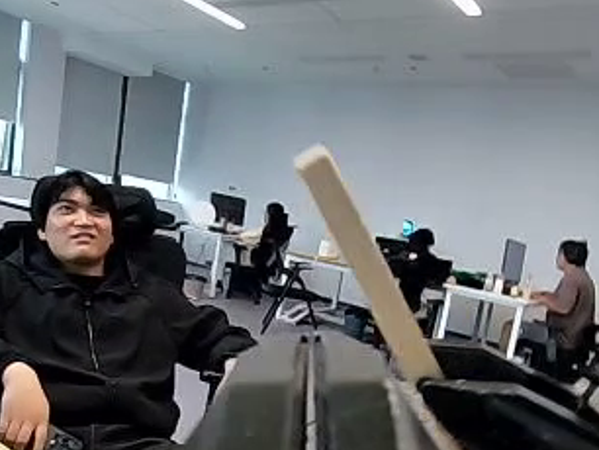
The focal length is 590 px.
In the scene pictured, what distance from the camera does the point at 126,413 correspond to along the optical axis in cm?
122.8

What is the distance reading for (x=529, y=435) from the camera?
0.260 metres

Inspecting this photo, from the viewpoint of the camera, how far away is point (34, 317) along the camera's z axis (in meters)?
1.283

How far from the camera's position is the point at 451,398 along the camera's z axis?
26.5 cm

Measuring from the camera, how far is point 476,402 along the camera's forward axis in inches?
10.33

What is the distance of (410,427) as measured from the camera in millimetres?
67

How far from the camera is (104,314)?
132.8 cm

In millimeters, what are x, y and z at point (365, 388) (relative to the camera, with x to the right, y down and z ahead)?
(9, 21, 75)

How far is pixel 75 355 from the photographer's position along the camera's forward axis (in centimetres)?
125.9

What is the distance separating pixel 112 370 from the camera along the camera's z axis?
4.140 ft
